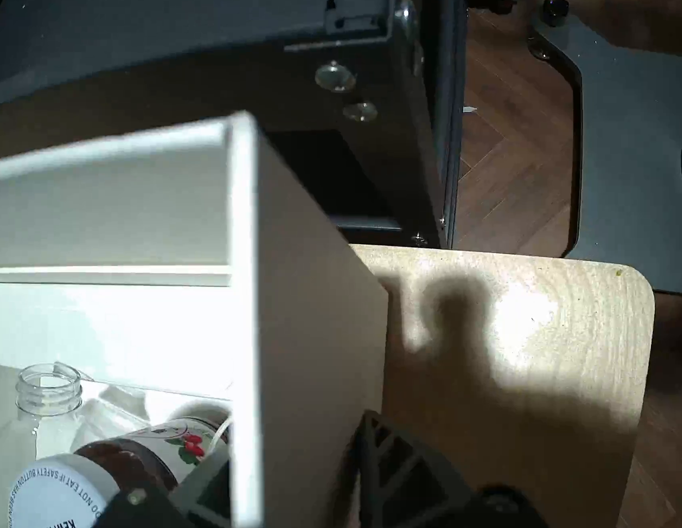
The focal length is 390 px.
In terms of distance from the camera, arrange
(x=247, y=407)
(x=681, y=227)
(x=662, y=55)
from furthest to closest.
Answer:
(x=662, y=55) > (x=681, y=227) > (x=247, y=407)

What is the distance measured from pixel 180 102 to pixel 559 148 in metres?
0.972

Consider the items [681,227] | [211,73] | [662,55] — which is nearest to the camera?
[211,73]

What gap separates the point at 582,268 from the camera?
0.187 m

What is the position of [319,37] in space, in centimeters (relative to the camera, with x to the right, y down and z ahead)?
(-0.5, -5.8, 10.0)

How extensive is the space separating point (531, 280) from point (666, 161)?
33.58 inches

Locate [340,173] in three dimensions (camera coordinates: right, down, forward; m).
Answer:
(0.000, -0.085, 0.369)

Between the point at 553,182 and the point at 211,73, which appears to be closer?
the point at 211,73

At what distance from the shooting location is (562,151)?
0.895 metres

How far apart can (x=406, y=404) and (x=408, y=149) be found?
4.98 inches

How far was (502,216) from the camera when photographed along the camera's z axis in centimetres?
91.3

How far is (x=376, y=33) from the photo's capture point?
9.7cm

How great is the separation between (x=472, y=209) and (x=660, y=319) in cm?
49.0

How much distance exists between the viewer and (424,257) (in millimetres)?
208

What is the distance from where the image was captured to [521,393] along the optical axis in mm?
186

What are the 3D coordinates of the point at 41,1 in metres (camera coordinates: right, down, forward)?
(-0.218, -0.200, 0.243)

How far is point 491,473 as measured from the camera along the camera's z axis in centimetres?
18.3

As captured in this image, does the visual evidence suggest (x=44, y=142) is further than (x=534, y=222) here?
No

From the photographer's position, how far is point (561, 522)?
169 millimetres

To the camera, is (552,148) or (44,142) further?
(552,148)

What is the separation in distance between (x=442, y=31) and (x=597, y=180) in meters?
0.628

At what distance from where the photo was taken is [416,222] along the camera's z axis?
0.286 metres

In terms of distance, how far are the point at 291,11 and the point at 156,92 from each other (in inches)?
2.43
